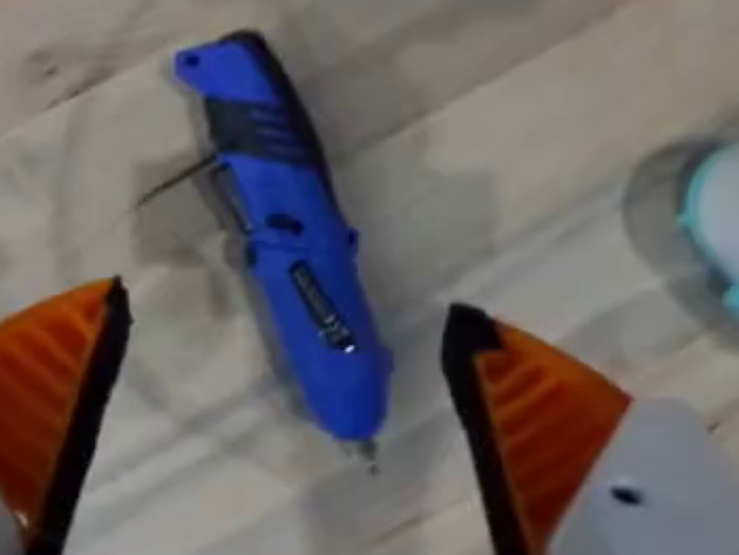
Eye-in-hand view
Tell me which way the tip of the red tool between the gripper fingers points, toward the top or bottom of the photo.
The tool is blue; bottom.

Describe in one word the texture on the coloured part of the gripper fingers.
Ribbed

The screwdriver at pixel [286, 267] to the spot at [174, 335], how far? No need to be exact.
8 centimeters.

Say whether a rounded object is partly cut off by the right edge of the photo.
Yes, it's partly cut off.

